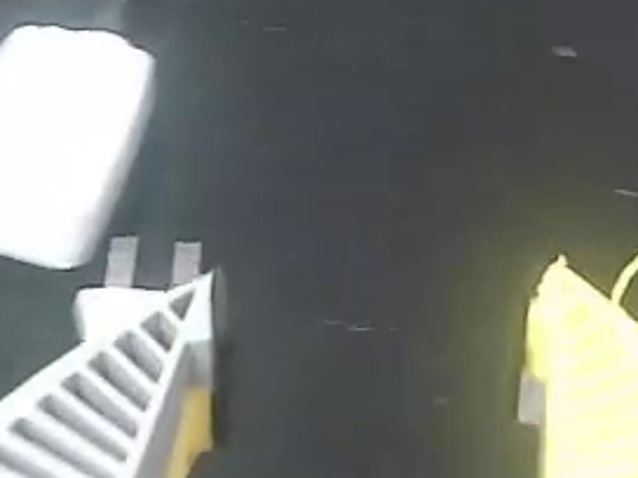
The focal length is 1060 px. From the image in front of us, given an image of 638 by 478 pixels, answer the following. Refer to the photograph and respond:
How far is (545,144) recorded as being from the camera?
0.25 meters

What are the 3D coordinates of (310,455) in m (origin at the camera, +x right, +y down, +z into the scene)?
(-0.002, 0.040, 0.206)

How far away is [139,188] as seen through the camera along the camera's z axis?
0.23 m

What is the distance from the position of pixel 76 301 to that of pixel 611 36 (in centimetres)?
15.2

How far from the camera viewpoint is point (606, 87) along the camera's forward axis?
264 millimetres

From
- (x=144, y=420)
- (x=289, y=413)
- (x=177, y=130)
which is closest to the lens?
(x=144, y=420)

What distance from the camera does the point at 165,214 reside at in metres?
0.23

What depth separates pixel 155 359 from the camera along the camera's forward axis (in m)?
0.11

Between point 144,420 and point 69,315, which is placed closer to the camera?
point 144,420

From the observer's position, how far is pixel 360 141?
0.803 ft

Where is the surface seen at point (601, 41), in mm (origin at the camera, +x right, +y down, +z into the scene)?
(73, -51, 272)

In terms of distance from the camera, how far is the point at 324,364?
216mm

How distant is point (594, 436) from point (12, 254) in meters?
0.15

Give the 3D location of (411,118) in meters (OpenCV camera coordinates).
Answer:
(0.022, -0.028, 0.251)

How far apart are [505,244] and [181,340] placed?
0.14 metres

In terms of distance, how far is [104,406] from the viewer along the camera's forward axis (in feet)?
0.34

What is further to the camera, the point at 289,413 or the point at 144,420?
the point at 289,413

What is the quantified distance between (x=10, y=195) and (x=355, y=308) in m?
0.07

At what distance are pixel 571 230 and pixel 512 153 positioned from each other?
2.3cm

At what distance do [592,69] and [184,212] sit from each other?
0.365ft

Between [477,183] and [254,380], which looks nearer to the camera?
[254,380]

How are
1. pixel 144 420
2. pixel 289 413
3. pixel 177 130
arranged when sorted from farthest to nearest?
pixel 177 130, pixel 289 413, pixel 144 420

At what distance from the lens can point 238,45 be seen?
0.25m
